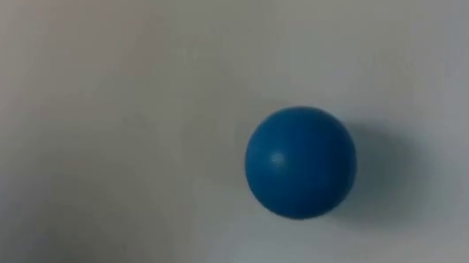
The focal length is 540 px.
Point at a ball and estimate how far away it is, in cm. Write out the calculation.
Pixel: (301, 162)
Endpoints: (301, 106), (301, 219)
Apparent span = 219 - 106 = 113 px
Physical span: about 4.5 cm
Depth = focal length * physical span / apparent span = 540 * 4.5 / 113 = 21.5 cm
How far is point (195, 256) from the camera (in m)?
0.241
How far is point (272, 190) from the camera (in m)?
0.204
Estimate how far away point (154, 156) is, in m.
0.236
